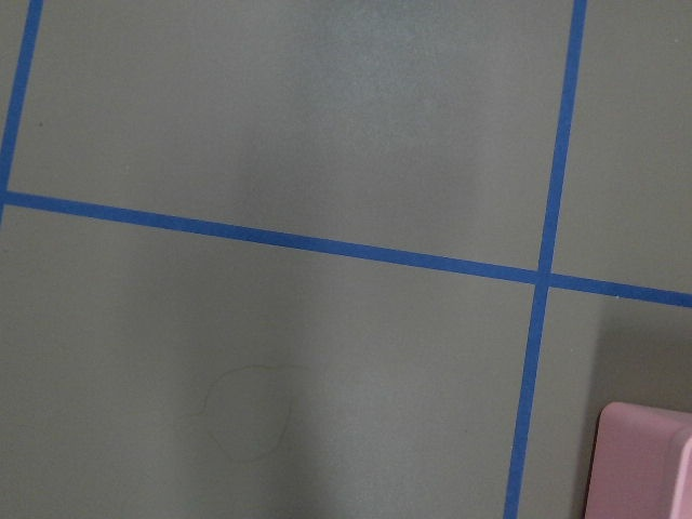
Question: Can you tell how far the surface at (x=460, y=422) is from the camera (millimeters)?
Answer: 357

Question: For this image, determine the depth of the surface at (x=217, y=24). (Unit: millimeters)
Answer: 365

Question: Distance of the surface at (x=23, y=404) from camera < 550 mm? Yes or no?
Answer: Yes.

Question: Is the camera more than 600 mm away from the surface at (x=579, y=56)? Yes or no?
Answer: No.

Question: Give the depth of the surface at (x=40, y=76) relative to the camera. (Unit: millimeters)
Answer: 362

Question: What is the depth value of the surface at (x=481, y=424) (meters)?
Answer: 0.357

